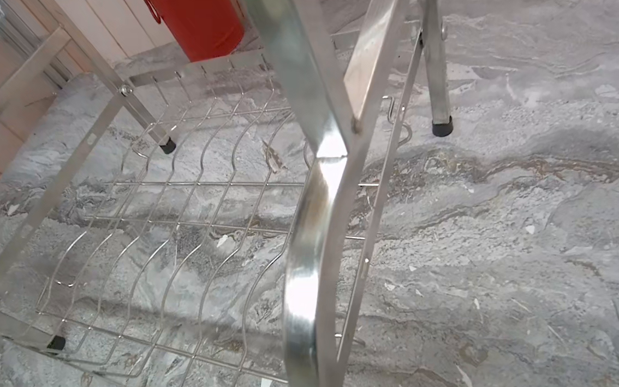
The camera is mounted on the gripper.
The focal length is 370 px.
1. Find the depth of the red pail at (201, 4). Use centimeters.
49 cm
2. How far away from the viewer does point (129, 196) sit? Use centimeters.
42 cm
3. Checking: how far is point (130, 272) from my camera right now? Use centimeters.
35 cm
